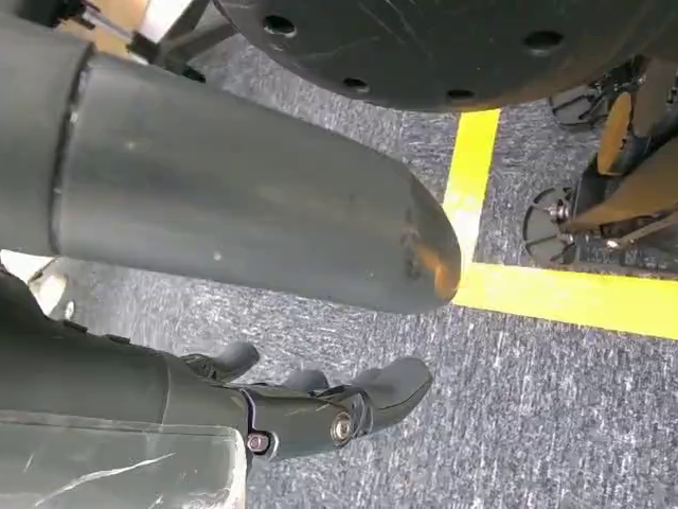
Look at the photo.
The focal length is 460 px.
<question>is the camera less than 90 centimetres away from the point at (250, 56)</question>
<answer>No</answer>
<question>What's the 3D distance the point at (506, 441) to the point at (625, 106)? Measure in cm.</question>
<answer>Around 42.8 centimetres</answer>
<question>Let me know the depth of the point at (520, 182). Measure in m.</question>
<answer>Around 0.659 metres</answer>
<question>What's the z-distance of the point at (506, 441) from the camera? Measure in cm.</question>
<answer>Around 59.0 centimetres</answer>
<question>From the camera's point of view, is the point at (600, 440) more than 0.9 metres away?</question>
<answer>No</answer>
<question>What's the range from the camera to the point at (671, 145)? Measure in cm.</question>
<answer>Around 27.4 centimetres</answer>
